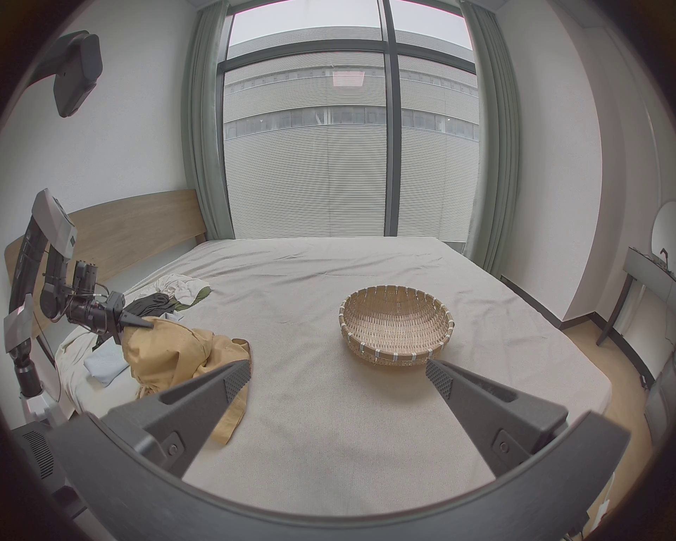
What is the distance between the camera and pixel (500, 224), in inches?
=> Around 45.2 in.
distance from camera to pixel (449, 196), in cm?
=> Estimated at 124.4 cm.
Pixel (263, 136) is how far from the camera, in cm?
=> 120.5 cm.
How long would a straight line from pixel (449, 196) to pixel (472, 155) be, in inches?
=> Just about 16.1 in.
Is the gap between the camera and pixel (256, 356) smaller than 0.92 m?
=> yep
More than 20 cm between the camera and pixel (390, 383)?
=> yep
